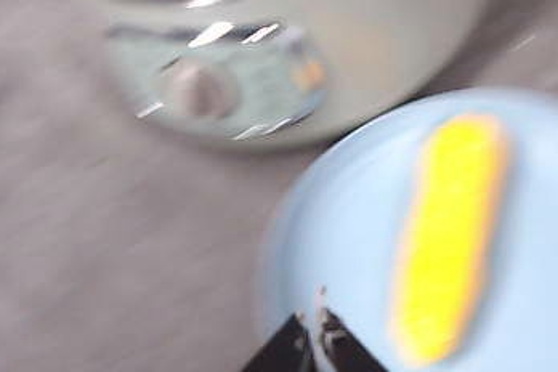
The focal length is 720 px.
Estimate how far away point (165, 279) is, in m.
0.43
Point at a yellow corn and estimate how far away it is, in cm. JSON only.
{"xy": [464, 161], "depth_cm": 37.0}
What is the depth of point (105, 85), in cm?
53.5
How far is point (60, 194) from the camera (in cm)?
48.6
